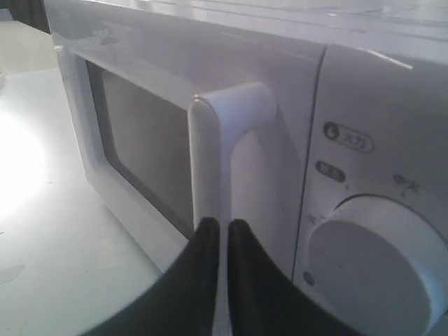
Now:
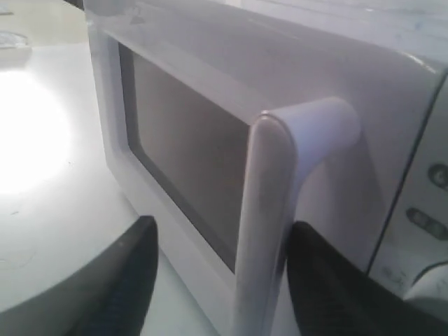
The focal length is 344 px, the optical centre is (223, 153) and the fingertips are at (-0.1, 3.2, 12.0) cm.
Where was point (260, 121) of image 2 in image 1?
[192, 104]
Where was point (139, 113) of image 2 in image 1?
[111, 125]
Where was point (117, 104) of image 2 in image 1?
[89, 120]
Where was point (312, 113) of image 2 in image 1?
[234, 91]
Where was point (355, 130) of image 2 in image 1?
[271, 105]
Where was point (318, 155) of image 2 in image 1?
[242, 124]
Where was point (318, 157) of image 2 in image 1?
[243, 126]
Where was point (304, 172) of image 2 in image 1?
[232, 139]
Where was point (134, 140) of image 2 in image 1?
[110, 151]
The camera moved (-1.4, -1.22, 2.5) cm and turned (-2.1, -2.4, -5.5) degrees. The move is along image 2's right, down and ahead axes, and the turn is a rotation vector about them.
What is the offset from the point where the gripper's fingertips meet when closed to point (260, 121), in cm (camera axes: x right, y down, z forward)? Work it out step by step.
Same point in image 1: (192, 104)
Lens distortion: small
Corrected for the turn = (192, 104) rotated by (2.1, 2.4, 5.5) degrees = (212, 89)
Shift in x = 212 - 260 = -48 px
Pixels from centre = 212 - 223 = -11 px
Depth = (focal length · move right - pixels from centre · move ahead) / shift = (344 · (-1.4) - (-11) · 2.5) / (-48) = (-481.6 - (-27.5)) / (-48) = -454.1 / (-48) = 9.5 cm
Right of the camera = (x - centre x) · depth / focal length = (260 - 223) · 9.5 / 344 = 1.0 cm
Down from the camera = (y - centre y) · depth / focal length = (121 - 153) · 9.5 / 344 = -0.9 cm
Offset = (right, down, depth) - fingertips = (1.0, -0.9, 9.5) - (-0.1, 3.2, 12.0) = (1.1, -4.1, -2.5) cm
Between the fingers? no
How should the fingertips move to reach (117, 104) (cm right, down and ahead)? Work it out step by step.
Same point in image 1: (89, 120)
Lens distortion: small
Corrected for the turn = (89, 120) rotated by (2.1, 2.4, 5.5) degrees = (109, 96)
Shift in x = 109 - 117 = -8 px, too small to triangulate
Depth by eye ≈ 35.3 cm
Right of the camera = (x - centre x) · depth / focal length = (117 - 223) · 35.3 / 344 = -10.9 cm
Down from the camera = (y - centre y) · depth / focal length = (104 - 153) · 35.3 / 344 = -5.0 cm
Offset = (right, down, depth) - fingertips = (-10.9, -5.0, 35.3) - (-0.1, 3.2, 12.0) = (-10.8, -8.2, 23.3) cm
Between the fingers? no
